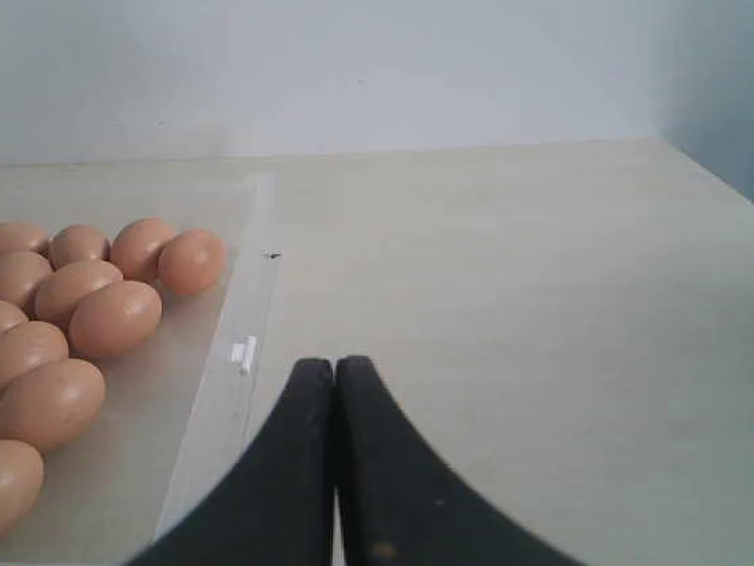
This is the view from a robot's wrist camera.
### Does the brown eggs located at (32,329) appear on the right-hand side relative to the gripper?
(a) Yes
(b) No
b

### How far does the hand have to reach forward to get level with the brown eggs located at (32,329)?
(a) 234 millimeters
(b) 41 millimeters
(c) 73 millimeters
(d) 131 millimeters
a

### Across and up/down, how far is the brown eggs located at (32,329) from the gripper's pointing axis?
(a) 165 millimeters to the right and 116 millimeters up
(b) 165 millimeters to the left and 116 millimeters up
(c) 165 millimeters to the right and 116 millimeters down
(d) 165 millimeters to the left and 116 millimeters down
d

